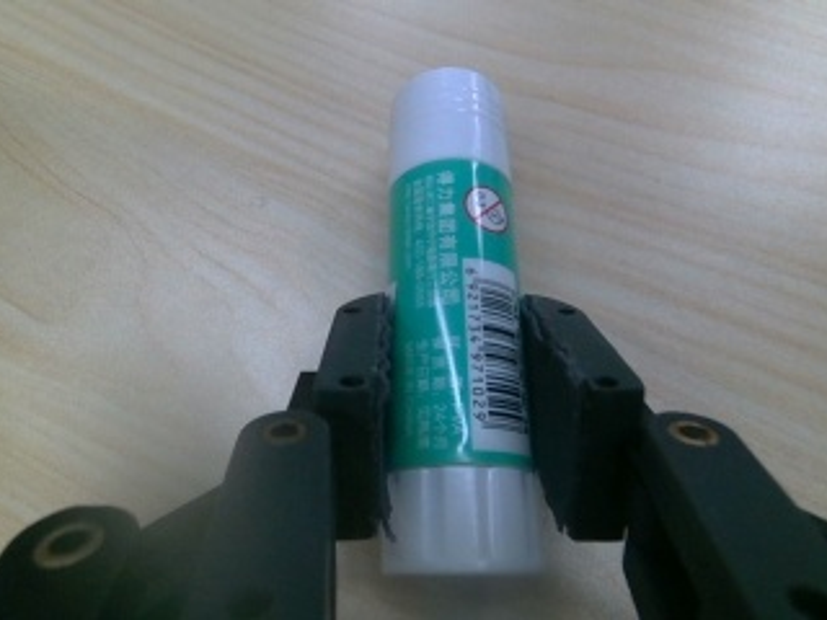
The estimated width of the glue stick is 2.0 centimetres.
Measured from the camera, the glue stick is 7.9 centimetres away.
